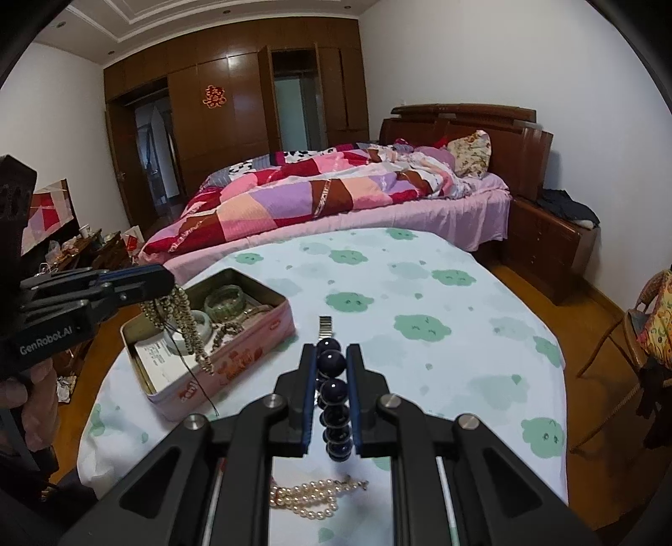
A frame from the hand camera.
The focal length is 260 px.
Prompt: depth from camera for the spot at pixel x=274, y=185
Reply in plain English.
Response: Maybe 109.6 cm.

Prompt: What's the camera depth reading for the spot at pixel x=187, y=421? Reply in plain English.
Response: It's about 6.3 cm away.

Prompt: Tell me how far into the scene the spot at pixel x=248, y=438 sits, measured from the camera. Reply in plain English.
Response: Close to 6.0 cm.

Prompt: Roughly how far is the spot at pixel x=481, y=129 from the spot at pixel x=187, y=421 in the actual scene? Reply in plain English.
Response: They're about 207.7 cm apart.

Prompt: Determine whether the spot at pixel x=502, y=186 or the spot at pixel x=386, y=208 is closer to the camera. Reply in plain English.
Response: The spot at pixel x=386, y=208 is closer to the camera.

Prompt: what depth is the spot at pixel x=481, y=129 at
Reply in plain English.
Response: The spot at pixel x=481, y=129 sits about 134.3 cm away.

